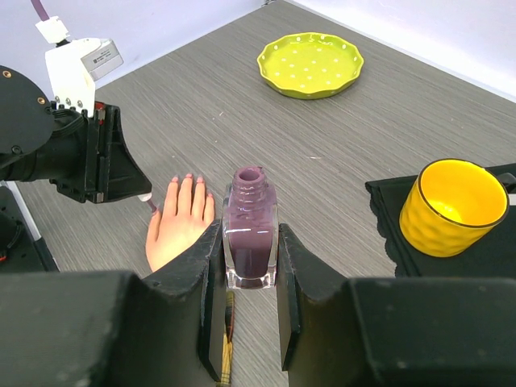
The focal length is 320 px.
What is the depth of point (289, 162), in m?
0.482
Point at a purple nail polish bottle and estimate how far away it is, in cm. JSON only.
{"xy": [250, 211], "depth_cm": 11.2}
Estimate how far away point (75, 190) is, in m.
0.309
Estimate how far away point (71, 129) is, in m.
0.277
